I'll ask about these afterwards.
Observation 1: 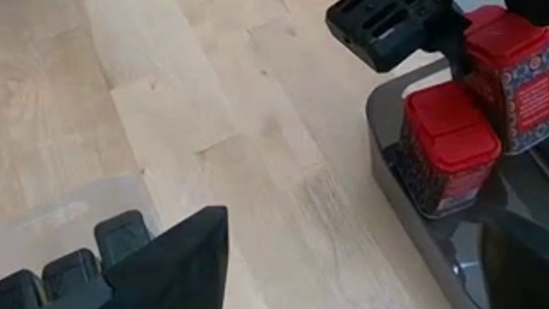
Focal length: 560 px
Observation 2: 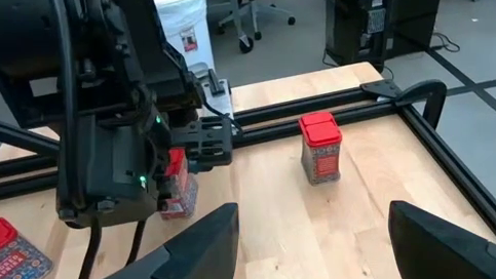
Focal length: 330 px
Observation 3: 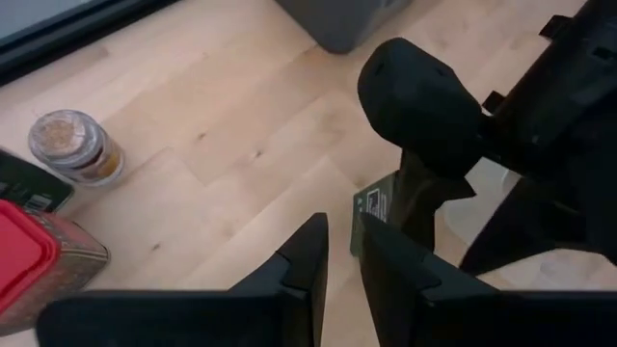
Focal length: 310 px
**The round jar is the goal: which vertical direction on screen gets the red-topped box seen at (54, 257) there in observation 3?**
up

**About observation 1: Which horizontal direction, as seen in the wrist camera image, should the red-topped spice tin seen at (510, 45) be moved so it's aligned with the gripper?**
left

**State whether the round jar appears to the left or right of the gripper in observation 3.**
left

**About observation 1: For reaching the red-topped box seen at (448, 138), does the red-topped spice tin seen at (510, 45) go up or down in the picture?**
down

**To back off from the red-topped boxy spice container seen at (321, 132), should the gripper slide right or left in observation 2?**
left

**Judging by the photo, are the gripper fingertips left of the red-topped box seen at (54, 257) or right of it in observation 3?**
right

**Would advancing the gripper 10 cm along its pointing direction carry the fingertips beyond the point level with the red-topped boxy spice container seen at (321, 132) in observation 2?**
no

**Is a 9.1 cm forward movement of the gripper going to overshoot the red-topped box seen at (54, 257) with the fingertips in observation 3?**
yes

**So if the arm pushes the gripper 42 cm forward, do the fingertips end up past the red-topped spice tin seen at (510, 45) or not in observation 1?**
yes

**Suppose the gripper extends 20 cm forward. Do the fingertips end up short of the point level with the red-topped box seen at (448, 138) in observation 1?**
yes

